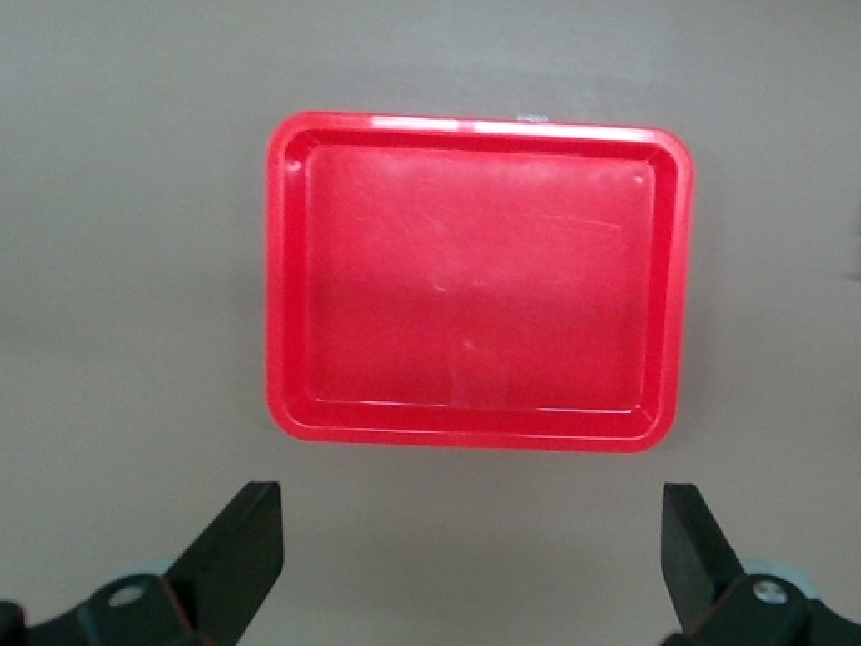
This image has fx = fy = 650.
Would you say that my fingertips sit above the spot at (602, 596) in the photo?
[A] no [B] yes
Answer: [B] yes
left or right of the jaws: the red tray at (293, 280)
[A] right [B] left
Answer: [B] left
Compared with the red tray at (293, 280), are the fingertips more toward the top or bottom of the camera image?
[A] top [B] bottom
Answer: [B] bottom
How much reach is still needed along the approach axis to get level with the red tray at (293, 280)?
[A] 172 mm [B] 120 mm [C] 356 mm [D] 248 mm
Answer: [C] 356 mm
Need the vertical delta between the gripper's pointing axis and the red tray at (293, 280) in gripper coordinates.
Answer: up 9 mm
